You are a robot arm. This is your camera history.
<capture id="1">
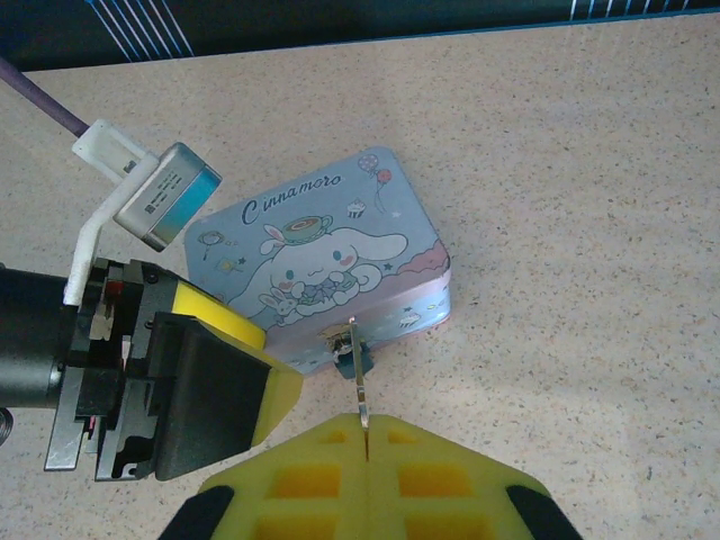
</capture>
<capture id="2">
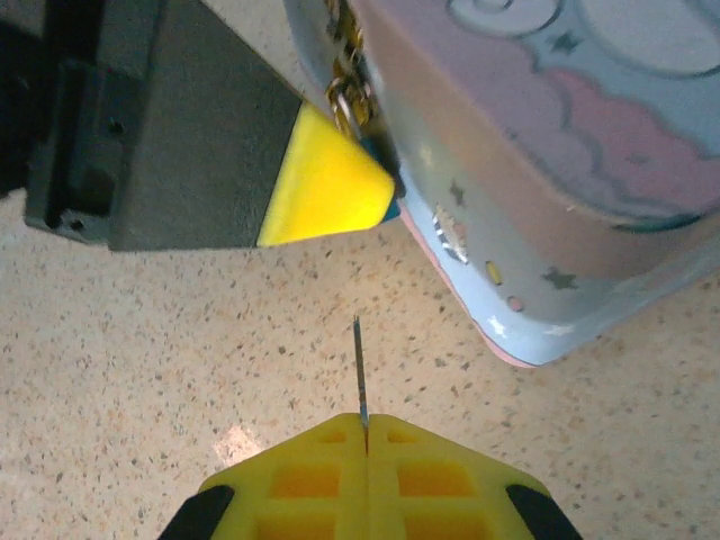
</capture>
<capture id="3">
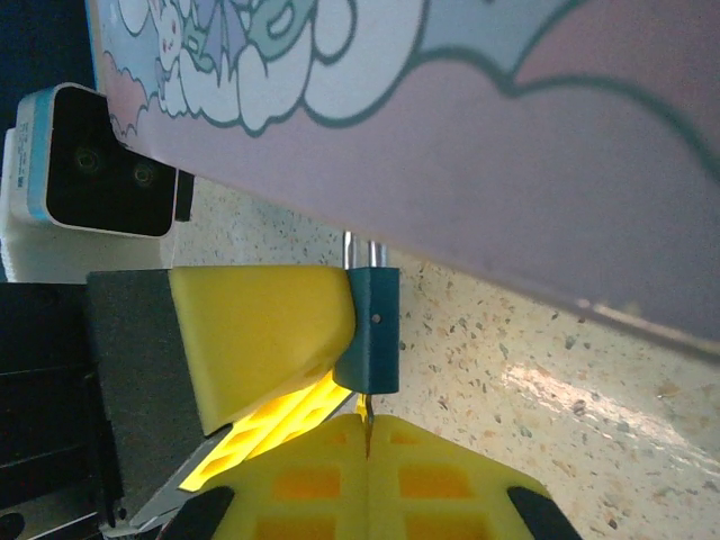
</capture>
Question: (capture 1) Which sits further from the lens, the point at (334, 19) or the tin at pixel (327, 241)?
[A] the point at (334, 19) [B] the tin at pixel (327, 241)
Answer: A

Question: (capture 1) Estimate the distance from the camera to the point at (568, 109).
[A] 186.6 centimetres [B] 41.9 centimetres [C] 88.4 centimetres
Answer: B

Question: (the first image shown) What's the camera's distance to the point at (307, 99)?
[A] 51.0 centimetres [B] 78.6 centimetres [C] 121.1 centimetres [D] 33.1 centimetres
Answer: A

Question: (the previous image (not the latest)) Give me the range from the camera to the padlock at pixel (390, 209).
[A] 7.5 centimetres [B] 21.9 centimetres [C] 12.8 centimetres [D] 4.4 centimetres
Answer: C

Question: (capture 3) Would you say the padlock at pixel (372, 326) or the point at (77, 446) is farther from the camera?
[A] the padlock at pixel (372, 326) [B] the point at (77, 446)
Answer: B

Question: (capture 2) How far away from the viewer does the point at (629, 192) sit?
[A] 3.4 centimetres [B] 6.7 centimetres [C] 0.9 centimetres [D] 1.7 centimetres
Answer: B

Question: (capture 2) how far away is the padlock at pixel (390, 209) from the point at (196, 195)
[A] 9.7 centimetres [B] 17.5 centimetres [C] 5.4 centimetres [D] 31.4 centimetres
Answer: C

